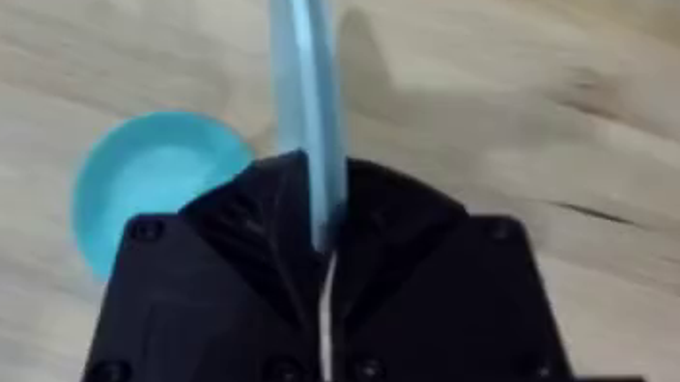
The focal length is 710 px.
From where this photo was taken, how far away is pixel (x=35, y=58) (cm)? Roughly 41 cm
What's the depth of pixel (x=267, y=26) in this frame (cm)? Roughly 42 cm
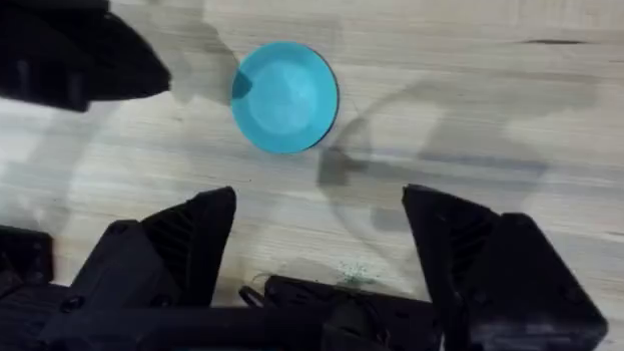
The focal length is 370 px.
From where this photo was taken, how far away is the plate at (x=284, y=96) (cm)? Roughly 38 cm
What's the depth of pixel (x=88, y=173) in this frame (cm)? Roughly 46 cm
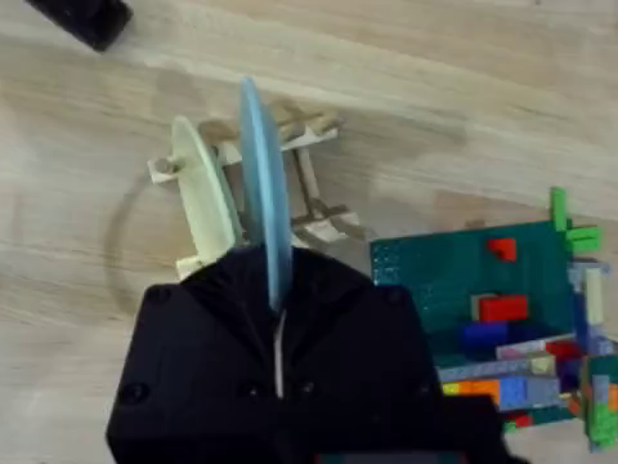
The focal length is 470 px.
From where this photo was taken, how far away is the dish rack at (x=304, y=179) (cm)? Roughly 33 cm
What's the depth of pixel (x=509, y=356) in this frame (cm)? Roughly 32 cm
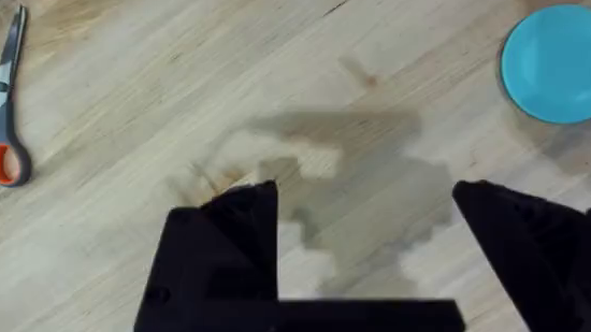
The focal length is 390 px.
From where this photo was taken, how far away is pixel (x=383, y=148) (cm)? Roughly 40 cm
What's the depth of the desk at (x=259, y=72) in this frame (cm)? Roughly 41 cm
